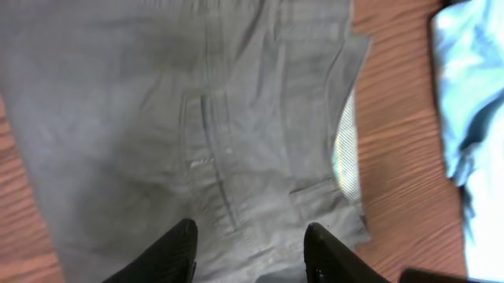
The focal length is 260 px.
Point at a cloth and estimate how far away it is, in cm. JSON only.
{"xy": [142, 118], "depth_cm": 20.9}
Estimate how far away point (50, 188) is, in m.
0.20
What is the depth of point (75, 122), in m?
0.20
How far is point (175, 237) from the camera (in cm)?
7.5
